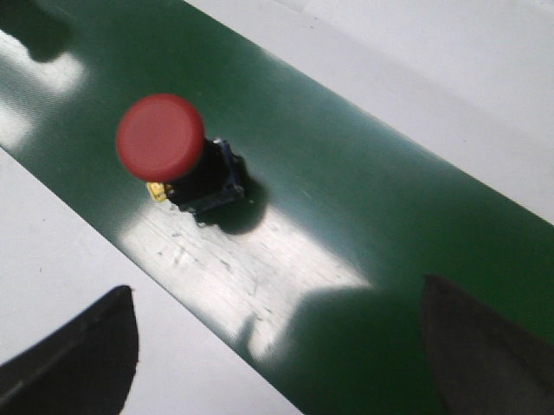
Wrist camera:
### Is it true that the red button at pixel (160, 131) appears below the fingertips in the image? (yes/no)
No.

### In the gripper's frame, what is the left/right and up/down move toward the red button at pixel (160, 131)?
Left 47 mm / up 37 mm.

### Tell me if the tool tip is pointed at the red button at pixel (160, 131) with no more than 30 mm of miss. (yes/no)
No.

